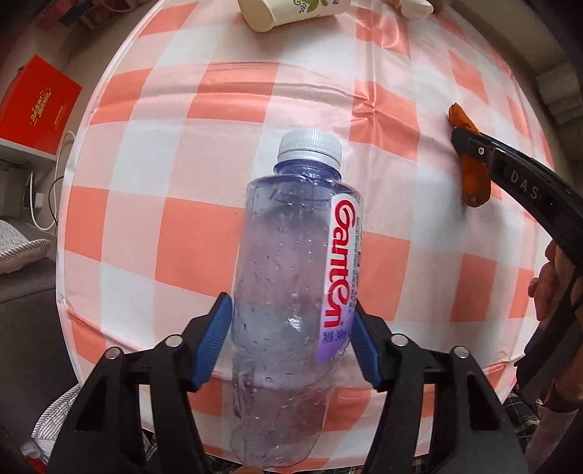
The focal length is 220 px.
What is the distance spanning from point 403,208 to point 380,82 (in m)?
0.10

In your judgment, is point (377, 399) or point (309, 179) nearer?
point (309, 179)

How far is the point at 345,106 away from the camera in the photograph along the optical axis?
0.13m

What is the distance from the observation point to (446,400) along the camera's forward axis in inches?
1.86

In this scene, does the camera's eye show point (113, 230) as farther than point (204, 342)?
Yes

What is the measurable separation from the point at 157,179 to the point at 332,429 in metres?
0.24

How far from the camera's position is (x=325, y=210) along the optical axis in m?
0.08

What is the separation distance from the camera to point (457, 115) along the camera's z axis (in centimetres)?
11.8

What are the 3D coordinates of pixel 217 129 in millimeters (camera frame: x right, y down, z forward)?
(-45, -74, 130)

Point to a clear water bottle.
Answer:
(291, 291)

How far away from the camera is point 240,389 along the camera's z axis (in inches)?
3.46

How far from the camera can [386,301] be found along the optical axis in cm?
13.6

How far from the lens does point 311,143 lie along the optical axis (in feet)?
0.31

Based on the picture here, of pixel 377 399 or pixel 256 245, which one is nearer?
pixel 256 245

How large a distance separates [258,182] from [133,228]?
0.338 feet

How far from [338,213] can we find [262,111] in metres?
0.09

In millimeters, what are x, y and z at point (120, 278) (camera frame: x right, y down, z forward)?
(-123, 27, 132)

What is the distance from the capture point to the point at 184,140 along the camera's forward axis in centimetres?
12.9
